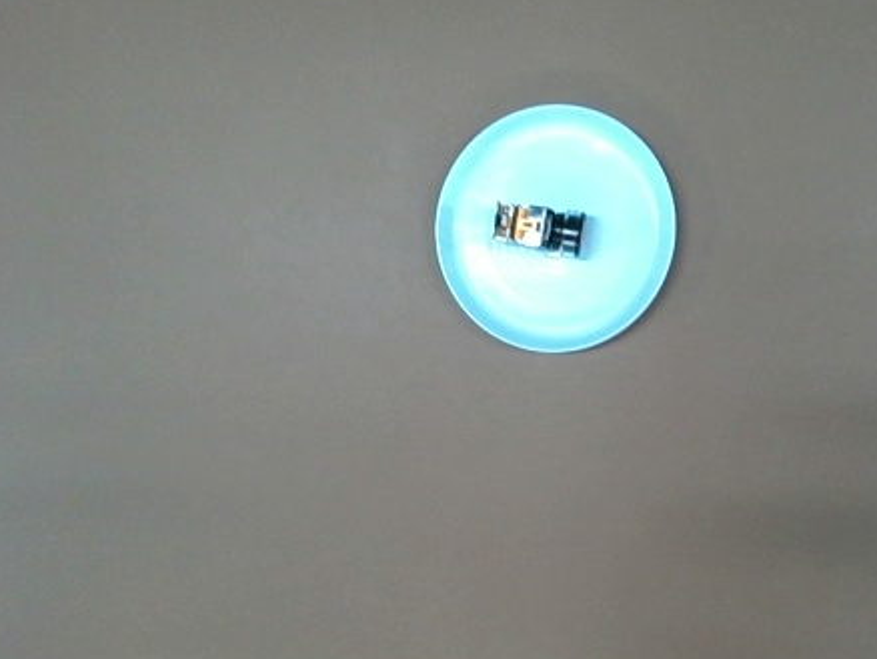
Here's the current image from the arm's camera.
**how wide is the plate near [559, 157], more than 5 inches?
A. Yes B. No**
A

